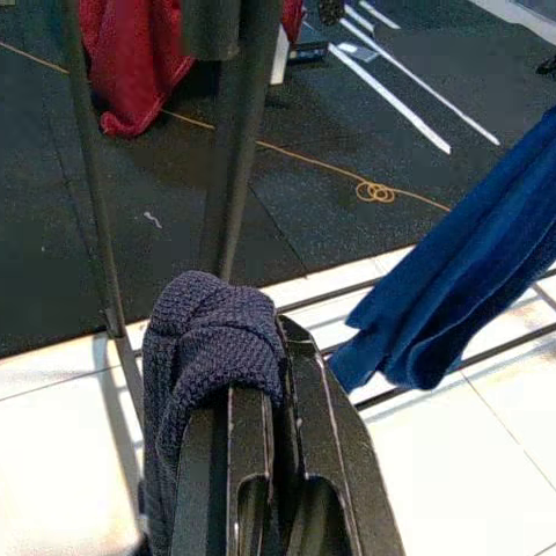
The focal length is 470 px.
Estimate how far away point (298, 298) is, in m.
1.040
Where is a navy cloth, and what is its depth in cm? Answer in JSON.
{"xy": [477, 261], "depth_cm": 48.5}
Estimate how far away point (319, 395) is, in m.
0.076
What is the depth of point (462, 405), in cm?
91.1
